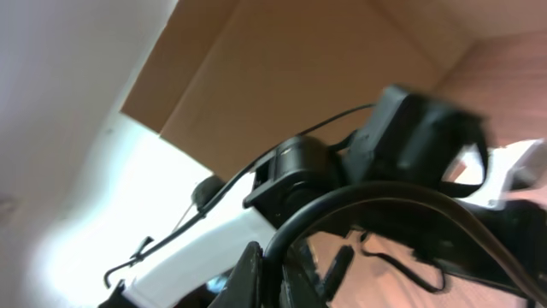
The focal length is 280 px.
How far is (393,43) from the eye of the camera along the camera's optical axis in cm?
78.5

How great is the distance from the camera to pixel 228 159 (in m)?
0.874

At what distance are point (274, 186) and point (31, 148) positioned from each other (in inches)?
108.69

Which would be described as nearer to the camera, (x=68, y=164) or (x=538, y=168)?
(x=538, y=168)

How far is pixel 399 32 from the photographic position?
2.544 ft

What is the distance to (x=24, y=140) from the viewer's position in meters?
2.167

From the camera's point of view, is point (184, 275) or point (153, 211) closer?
point (184, 275)

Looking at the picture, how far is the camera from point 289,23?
0.760m

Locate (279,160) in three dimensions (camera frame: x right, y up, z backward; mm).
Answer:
(8, -6, -228)

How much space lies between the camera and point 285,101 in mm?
827

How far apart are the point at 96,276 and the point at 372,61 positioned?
10.051 feet

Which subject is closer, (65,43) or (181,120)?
(181,120)

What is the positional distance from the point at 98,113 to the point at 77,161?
47.2 cm

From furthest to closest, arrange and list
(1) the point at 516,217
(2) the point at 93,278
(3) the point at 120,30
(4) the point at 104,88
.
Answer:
(2) the point at 93,278, (4) the point at 104,88, (3) the point at 120,30, (1) the point at 516,217

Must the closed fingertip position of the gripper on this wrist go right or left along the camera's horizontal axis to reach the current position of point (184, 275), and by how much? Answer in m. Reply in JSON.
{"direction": "left", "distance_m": 0.080}

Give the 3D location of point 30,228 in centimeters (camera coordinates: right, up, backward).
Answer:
(-213.8, -66.4, -244.2)

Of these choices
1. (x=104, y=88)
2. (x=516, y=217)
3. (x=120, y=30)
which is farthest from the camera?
(x=104, y=88)

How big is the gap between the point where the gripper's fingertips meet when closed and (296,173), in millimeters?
107

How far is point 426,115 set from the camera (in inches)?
7.43

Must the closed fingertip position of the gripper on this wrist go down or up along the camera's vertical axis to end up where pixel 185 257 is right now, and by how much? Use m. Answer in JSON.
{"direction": "down", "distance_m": 0.059}

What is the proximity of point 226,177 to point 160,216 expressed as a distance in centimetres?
182.6

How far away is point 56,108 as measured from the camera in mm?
2088

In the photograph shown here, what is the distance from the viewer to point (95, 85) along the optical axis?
203.8cm

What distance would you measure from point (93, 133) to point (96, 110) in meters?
0.186

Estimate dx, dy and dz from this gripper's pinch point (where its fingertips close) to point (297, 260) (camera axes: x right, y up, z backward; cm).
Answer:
(0.8, 0.5, 1.8)

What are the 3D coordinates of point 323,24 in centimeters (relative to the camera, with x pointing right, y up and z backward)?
(14.6, 35.6, -76.3)

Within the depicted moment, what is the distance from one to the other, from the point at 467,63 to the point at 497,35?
86 mm
